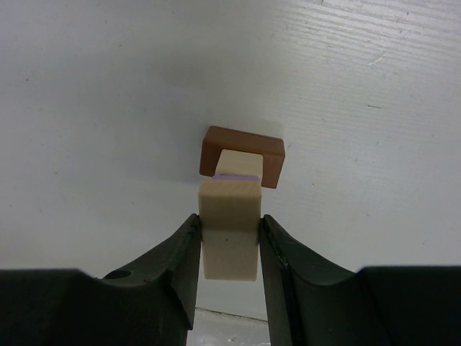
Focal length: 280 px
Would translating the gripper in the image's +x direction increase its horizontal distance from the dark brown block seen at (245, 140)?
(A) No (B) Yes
A
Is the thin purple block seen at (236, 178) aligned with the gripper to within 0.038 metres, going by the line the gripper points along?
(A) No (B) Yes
B
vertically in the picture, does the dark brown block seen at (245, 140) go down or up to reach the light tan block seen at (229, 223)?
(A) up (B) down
B
